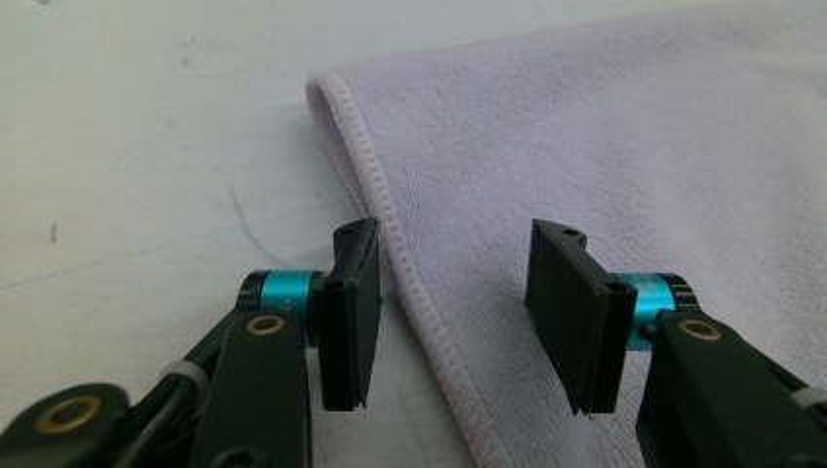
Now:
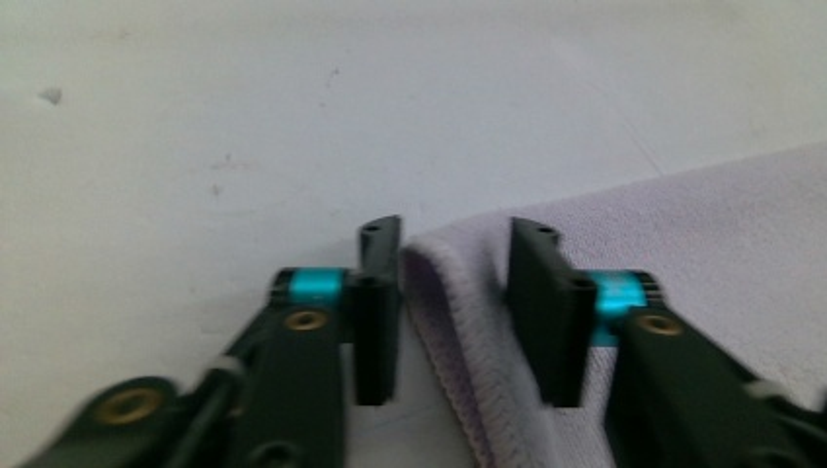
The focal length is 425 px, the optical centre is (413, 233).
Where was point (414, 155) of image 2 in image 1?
[352, 39]
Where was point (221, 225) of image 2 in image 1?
[191, 85]
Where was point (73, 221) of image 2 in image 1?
[70, 82]
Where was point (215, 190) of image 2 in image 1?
[185, 62]
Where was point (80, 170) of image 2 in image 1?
[73, 49]
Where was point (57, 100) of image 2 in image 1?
[46, 2]
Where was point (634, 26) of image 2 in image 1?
out of view
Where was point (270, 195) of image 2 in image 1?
[231, 66]
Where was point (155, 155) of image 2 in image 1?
[134, 39]
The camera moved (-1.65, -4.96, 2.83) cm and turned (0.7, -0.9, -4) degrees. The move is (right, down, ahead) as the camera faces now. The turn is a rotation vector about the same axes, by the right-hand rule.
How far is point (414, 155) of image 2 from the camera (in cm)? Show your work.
Same point in image 1: (352, 39)
Lens distortion: small
With the camera's turn undone = (352, 39) rotated by (-0.7, 0.9, 4) degrees = (372, 42)
Parallax in y = 42 − 155 = -113 px
Pixels from centre = 42 − 233 = -191 px
Depth = (focal length × move down − pixels from centre × move ahead) / parallax = (425 × (-4.96) − (-191) × 2.83) / (-113) = (-2108 − (-540.53)) / (-113) = -1567.47 / (-113) = 13.9 cm
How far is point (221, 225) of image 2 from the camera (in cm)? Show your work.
Same point in image 1: (191, 85)
Lens distortion: small
With the camera's turn undone = (191, 85) rotated by (-0.7, 0.9, 4) degrees = (211, 77)
Parallax in y = 77 − 225 = -148 px
Pixels from centre = 77 − 233 = -156 px
Depth = (focal length × move down − pixels from centre × move ahead) / parallax = (425 × (-4.96) − (-156) × 2.83) / (-148) = (-2108 − (-441.48)) / (-148) = -1666.52 / (-148) = 11.3 cm
